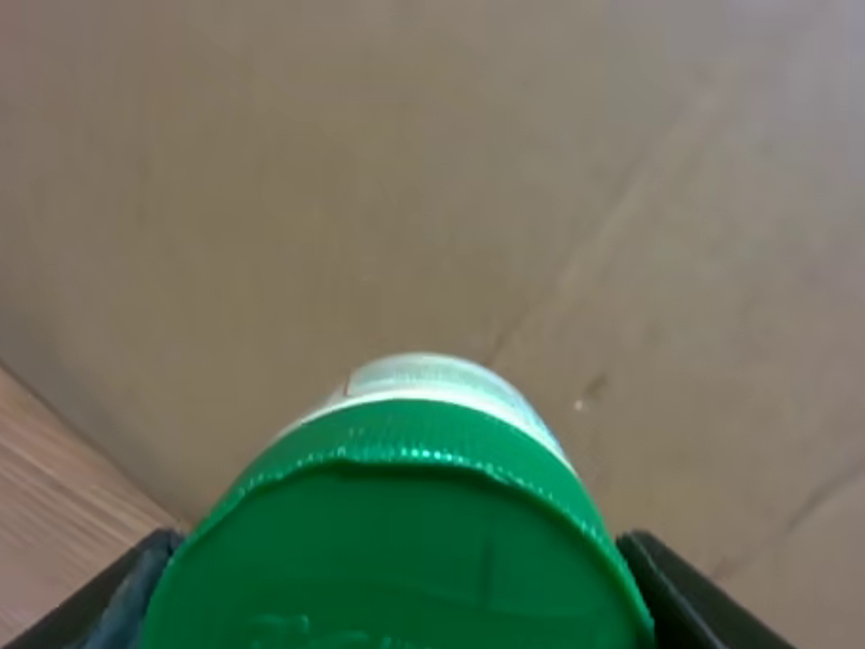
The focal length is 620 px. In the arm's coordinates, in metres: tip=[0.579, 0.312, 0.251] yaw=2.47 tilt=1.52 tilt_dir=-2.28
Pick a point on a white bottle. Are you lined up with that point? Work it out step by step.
White bottle: pixel (408, 513)
Spot straight below the gripper: below the image
Error right in the image ≈ -0.012 m
Error up in the image ≈ -0.015 m (measured in the arm's xy plane; from this camera angle, the point appears above the landing spot)
Image right, in the arm's axes = (cos(yaw), sin(yaw)) = (cos(2.47), sin(2.47)) = (-0.783, 0.622)
Image up, in the arm's axes = (-sin(yaw), cos(yaw)) = (-0.622, -0.783)
Move = error right × image right + error up × image up = -0.012 × (-0.783, 0.622) + (-0.015) × (-0.622, -0.783) = (0.019, 0.004) m
Target = tip + move = (0.579, 0.312) + (0.019, 0.004) = (0.598, 0.316) m
Length of the move = √(0.019² + 0.004²) = 0.019 m
Lined up (within 0.02 m)? 0.019 < 0.02, so yes
